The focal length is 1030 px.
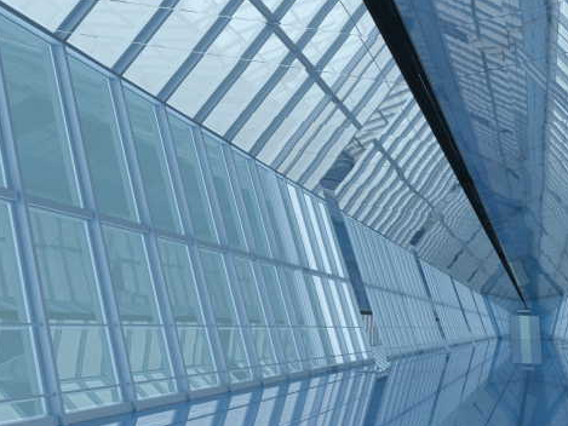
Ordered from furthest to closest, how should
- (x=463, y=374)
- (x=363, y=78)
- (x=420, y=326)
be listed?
1. (x=420, y=326)
2. (x=463, y=374)
3. (x=363, y=78)

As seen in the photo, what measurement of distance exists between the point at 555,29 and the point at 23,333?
2696cm

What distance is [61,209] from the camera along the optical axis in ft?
39.4

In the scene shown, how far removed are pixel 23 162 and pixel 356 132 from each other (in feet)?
76.3

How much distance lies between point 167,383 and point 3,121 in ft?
67.5

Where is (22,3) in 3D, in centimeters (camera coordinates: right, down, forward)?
(-296, -235, 1129)

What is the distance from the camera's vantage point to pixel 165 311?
14.7 meters

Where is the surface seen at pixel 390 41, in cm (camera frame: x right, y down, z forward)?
(107, -171, 1018)

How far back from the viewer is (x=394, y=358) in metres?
34.4

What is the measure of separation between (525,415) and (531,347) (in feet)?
156

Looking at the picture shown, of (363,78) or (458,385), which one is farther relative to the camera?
(458,385)

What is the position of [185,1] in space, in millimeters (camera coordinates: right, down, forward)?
(-942, -2017, 9669)

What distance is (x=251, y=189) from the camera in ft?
126

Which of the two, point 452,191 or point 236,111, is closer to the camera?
point 236,111

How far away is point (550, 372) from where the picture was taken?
26.7 metres

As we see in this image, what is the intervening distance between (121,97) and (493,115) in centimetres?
539

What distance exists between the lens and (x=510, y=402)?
1555 cm

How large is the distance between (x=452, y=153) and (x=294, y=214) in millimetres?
8599

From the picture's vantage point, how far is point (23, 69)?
39043mm

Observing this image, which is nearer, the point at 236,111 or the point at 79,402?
the point at 236,111

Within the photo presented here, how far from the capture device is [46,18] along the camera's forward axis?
39.1ft

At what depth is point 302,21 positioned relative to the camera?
951 centimetres

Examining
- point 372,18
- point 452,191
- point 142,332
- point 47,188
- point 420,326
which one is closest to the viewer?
point 372,18
